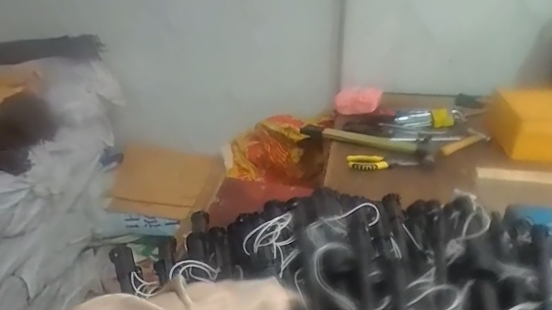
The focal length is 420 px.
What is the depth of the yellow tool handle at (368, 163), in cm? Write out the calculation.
Edges: (347, 163), (389, 164)
Physical size ~ 9.0 cm
Apparent size = sqrt((389 - 347)**2 + (164 - 163)**2) = 42 px
Distance from the camera = focal length * physical size / apparent size = 420 * 9.0 / 42 = 90.0 cm
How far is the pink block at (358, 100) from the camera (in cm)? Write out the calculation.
Edges: (334, 101), (380, 99)
Physical size ~ 12.6 cm
Apparent size = sqrt((380 - 334)**2 + (101 - 99)**2) = 46 px
Distance from the camera = focal length * physical size / apparent size = 420 * 12.6 / 46 = 115.0 cm
